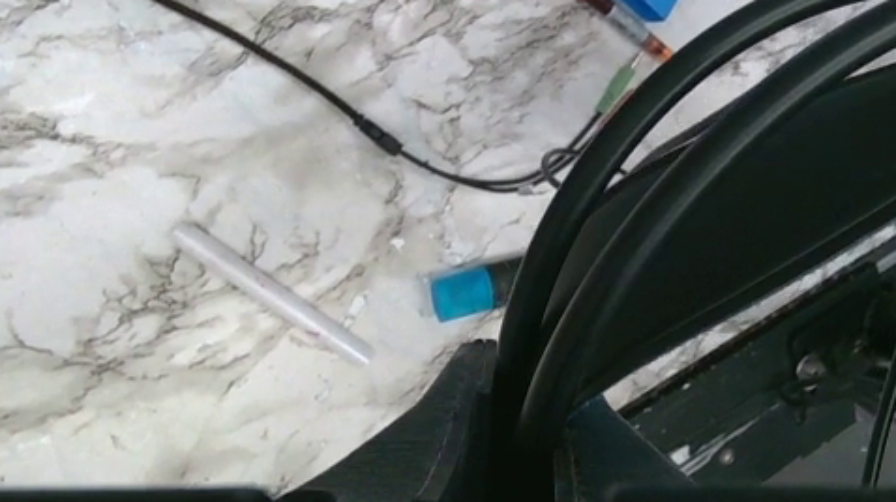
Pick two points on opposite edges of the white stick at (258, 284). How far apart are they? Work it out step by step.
Physical size ≈ 12.4 cm
Opposite edges: (175, 228), (370, 361)
Size in pixels = √((370 − 175)² + (361 − 228)²) = 236 px
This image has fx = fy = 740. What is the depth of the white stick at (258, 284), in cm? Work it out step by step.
Depth = focal length × physical size ÷ size in pixels = 740 × 12.4 ÷ 236 = 38.9 cm
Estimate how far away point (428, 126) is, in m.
0.413
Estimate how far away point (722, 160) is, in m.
0.098
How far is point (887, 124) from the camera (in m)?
0.112
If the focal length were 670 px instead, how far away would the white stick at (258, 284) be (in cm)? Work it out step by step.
Depth = focal length × physical size ÷ size in pixels = 670 × 12.4 ÷ 236 = 35.2 cm
